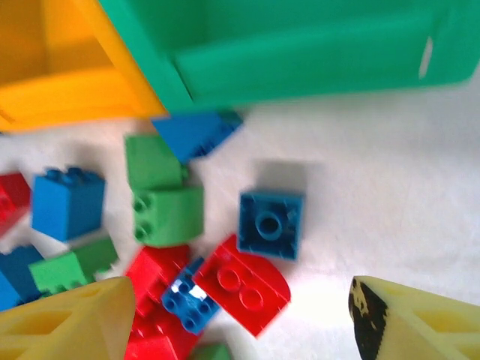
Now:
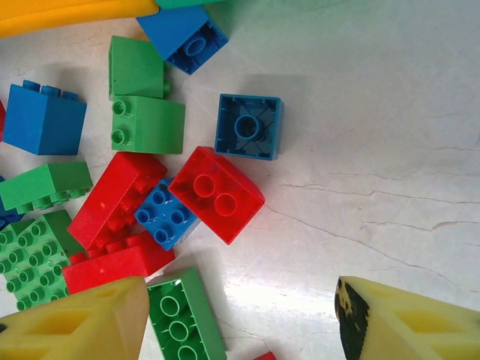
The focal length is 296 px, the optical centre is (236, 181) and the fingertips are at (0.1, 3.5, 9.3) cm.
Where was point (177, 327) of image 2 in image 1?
out of view
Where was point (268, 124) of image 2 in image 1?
[290, 222]
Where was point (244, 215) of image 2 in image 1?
[270, 310]
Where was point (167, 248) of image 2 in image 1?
[195, 333]
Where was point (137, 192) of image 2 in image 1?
[163, 282]
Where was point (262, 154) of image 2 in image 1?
[285, 253]
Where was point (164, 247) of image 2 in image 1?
[192, 332]
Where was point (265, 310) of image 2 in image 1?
out of view
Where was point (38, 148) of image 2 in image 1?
[64, 234]
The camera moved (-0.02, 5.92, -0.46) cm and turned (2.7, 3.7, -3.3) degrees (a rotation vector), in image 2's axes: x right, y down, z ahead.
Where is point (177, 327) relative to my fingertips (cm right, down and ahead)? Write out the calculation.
Match in image 1: out of view, so can't triangulate
Estimated depth ≈ 18.1 cm
Right of the camera = (x − centre x) × depth ÷ focal length = (177 − 236) × 18.1 ÷ 296 = -3.6 cm
Down from the camera = (y − centre y) × depth ÷ focal length = (327 − 181) × 18.1 ÷ 296 = 8.9 cm
From the fingertips = (right, down, depth) − fingertips = (-3.6, 8.9, 18.1) − (0.1, 3.5, 9.3) = (-3.7, 5.4, 8.8) cm
Is that point where the fingertips would close? no
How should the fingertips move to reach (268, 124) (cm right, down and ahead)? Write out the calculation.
Match in image 1: (290, 222)
Lens distortion: small
With the camera's turn undone = (290, 222) rotated by (-2.7, -3.7, 3.3) degrees = (268, 238)
Parallax in y = 238 − 124 = 114 px
Pixels from centre = 238 − 181 = 57 px
Depth = (focal length × move down − pixels from centre × move ahead) ÷ parallax = (296 × 5.92 − 57 × (-0.46)) ÷ 114 = (1752.32 − (-26.22)) ÷ 114 = 1778.54 ÷ 114 = 15.6 cm
Right of the camera = (x − centre x) × depth ÷ focal length = (268 − 236) × 15.6 ÷ 296 = 1.7 cm
Down from the camera = (y − centre y) × depth ÷ focal length = (124 − 181) × 15.6 ÷ 296 = -3.0 cm
From the fingertips = (right, down, depth) − fingertips = (1.7, -3.0, 15.6) − (0.1, 3.5, 9.3) = (1.6, -6.5, 6.3) cm
Is that point where the fingertips would close? no
